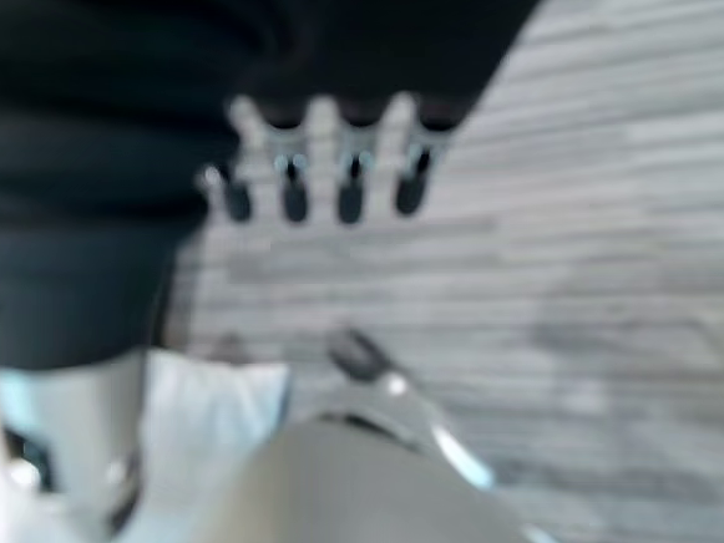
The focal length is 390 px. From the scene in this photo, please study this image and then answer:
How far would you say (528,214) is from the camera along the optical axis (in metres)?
0.636

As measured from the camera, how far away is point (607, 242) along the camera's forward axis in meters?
0.590

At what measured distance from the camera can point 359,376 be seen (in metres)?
0.620

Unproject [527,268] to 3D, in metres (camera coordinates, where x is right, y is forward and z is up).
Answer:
(0.245, 0.608, 0.004)

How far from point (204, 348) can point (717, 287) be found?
77.8 centimetres

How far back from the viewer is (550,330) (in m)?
0.569

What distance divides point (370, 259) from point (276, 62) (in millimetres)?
613

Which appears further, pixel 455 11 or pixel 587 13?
pixel 587 13

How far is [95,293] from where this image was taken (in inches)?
3.43

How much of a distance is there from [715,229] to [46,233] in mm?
712

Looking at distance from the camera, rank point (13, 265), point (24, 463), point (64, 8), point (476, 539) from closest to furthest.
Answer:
point (64, 8)
point (13, 265)
point (24, 463)
point (476, 539)

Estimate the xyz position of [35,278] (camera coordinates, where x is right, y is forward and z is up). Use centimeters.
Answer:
(-7.0, 7.9, -0.1)

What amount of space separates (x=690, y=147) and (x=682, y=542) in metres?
0.511

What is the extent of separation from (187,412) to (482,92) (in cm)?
53.2

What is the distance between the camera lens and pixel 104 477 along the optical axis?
0.477ft

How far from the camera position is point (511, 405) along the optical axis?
54.6cm

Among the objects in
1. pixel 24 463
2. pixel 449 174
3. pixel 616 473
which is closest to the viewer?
pixel 24 463

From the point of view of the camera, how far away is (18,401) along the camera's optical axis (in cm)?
10.8

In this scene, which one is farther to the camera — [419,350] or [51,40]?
[419,350]

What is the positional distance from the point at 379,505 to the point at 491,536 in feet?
0.189

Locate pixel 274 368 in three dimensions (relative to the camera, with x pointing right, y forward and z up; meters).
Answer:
(-0.150, 0.660, -0.166)

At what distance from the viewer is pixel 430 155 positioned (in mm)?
119

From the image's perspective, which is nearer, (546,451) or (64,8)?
(64,8)
